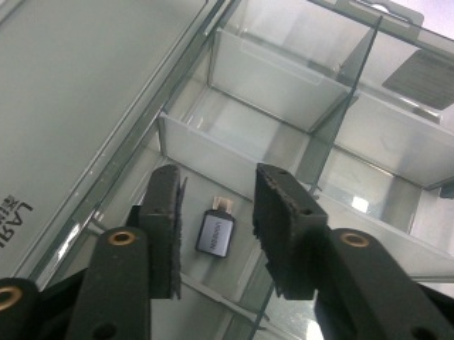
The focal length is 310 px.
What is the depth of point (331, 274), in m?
0.066
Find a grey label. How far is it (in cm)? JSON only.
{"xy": [433, 77], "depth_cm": 15.3}
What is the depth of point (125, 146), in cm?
11.7
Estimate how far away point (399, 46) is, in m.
0.148
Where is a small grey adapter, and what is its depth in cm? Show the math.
Position in the image: (216, 231)
Opposite edges: (203, 222), (232, 229)
Size in pixels = sqrt((232 - 203)^2 + (229 - 222)^2) = 30 px
True size: about 1.3 cm
Distance = focal length * true size / size in pixels = 310 * 1.3 / 30 = 13.4 cm
